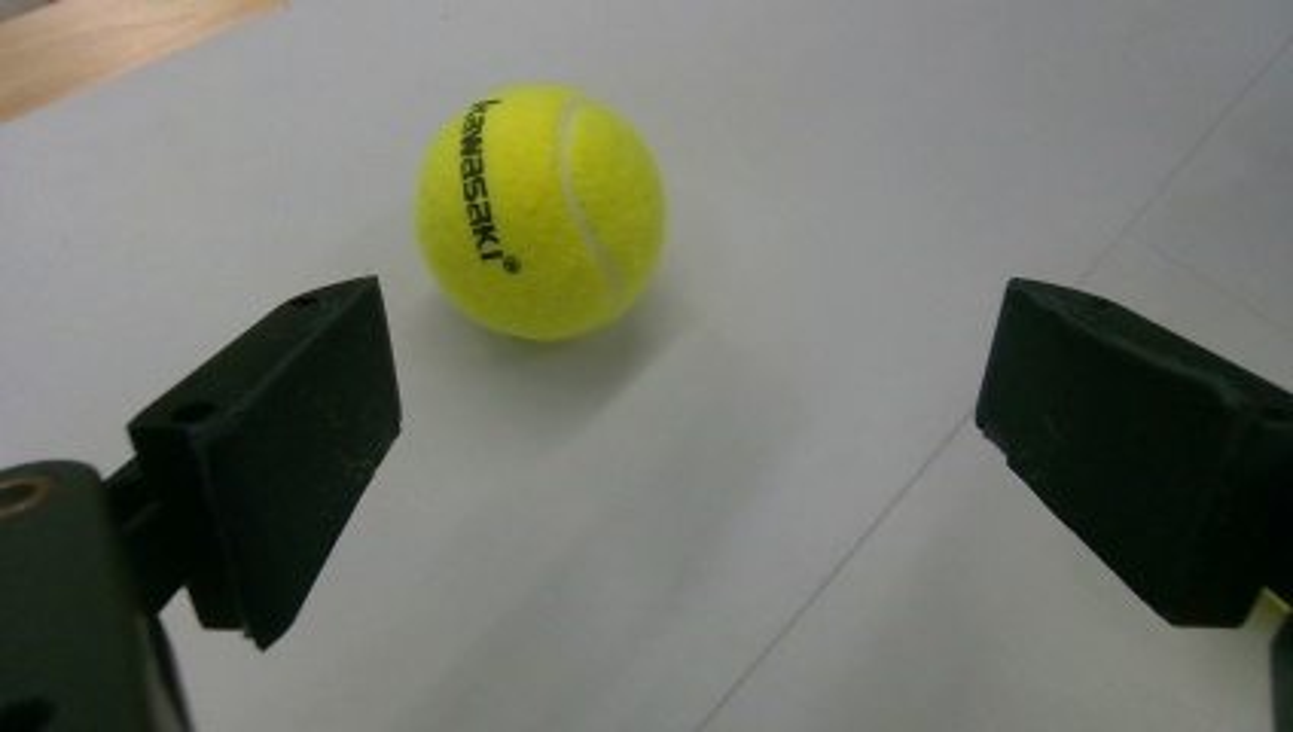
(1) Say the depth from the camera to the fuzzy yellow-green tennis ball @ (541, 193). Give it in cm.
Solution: 14.6
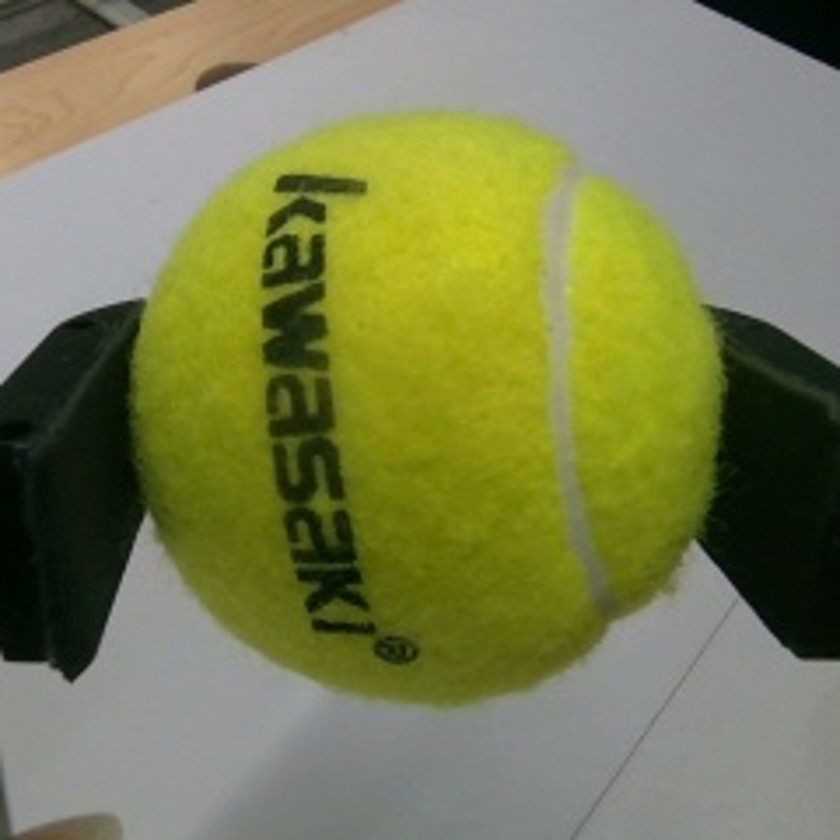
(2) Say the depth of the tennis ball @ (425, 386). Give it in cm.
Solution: 7.1
